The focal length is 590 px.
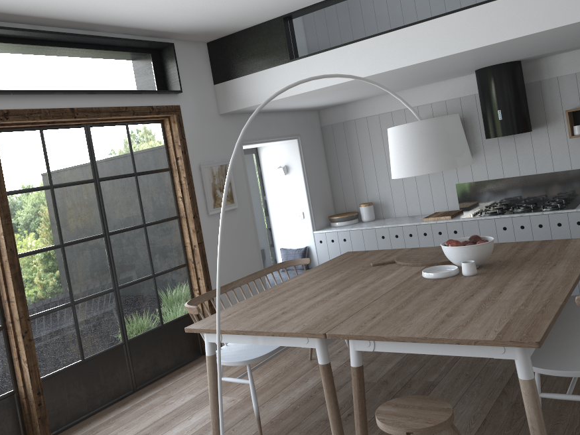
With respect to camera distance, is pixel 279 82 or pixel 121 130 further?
pixel 279 82

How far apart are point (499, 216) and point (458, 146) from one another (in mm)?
2675

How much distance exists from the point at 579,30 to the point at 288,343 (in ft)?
10.1

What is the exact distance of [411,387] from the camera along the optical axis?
13.0ft

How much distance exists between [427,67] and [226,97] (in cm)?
183

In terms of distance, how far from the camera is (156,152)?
5.02 meters

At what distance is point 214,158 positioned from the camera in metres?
5.44

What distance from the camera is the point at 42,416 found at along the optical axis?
3.79 meters

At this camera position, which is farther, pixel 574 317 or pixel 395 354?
pixel 395 354

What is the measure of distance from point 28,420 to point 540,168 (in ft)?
16.4

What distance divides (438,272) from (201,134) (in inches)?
102

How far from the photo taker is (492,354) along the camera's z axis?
2500 mm

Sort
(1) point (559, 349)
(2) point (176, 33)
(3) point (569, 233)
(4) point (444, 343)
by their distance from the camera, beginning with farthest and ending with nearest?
1. (3) point (569, 233)
2. (2) point (176, 33)
3. (1) point (559, 349)
4. (4) point (444, 343)

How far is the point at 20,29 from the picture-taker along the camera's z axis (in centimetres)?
379

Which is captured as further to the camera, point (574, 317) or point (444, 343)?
point (574, 317)

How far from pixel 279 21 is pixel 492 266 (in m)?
2.74

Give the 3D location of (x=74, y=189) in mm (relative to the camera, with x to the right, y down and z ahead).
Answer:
(-1616, -205, 4291)

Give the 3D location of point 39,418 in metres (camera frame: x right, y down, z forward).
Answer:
(-1.62, 1.31, 3.77)

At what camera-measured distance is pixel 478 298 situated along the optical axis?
3.03 metres

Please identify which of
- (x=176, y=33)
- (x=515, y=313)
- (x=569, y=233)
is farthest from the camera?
(x=569, y=233)

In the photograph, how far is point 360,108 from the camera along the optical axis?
6.83m

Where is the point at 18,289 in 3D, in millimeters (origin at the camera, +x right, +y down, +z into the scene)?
(-1757, 468, 3707)

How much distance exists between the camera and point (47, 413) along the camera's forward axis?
13.1 ft
